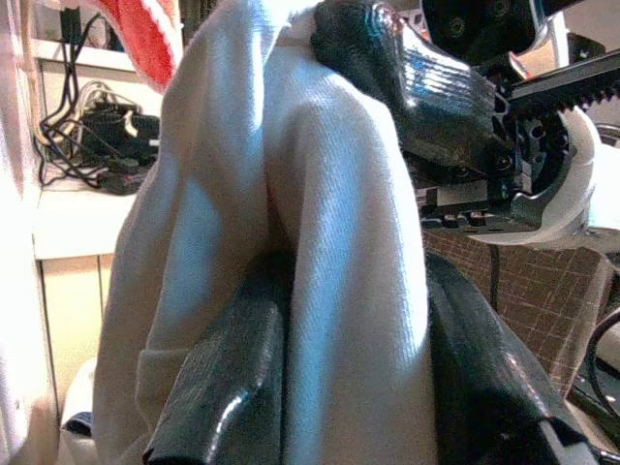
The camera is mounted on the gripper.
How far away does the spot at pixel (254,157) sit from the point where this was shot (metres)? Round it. Around 0.08 metres.
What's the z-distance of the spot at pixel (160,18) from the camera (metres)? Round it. Around 0.29 metres.
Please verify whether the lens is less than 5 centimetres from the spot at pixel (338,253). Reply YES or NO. NO.
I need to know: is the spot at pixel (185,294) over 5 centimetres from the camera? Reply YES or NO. YES.
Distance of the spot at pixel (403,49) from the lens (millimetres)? Around 74 millimetres.
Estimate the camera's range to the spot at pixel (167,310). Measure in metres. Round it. Around 0.09 metres.
